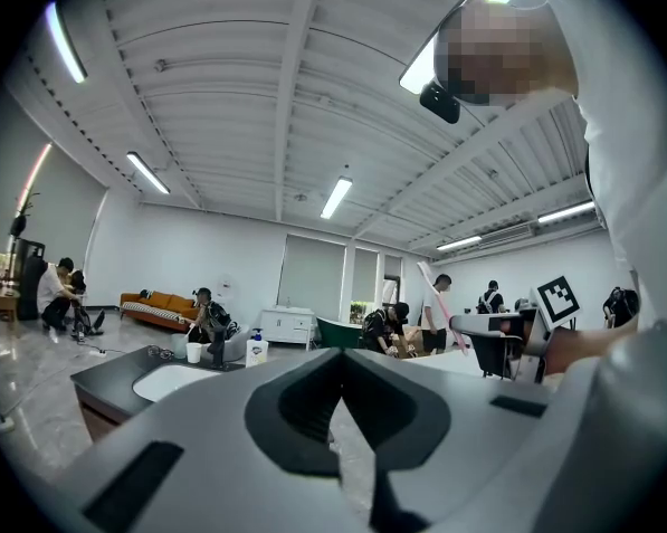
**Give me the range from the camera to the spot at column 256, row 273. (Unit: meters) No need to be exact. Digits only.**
3.6

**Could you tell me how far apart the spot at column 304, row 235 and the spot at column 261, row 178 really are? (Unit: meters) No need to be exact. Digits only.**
1.8

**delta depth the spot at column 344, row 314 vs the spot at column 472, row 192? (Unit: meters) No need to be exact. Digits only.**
2.0

